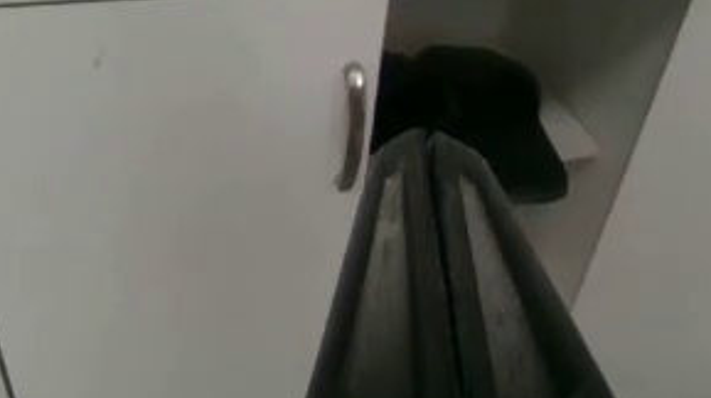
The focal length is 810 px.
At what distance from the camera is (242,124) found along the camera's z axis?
13.67 inches

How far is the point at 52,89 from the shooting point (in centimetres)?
30.8

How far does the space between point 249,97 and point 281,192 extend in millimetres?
57

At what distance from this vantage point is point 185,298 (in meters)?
0.401

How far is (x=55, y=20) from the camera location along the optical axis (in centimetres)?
29.2

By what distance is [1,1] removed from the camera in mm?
280

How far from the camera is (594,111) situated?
51.7cm

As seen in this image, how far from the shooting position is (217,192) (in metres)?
0.366

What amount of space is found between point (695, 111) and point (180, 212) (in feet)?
0.906

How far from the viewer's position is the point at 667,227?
0.481 m

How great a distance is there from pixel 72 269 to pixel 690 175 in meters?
0.332

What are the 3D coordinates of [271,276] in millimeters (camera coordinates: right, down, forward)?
(-43, 39, 414)

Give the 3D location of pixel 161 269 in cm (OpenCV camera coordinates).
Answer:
(-9.2, 3.3, 38.4)

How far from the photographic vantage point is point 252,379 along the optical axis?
46.1 cm

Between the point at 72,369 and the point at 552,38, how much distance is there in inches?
14.71

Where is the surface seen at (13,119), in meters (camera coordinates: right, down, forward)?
(-0.131, -0.031, 0.310)

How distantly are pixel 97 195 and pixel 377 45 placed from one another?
13.6cm

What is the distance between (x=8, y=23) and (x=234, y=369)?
0.233 metres
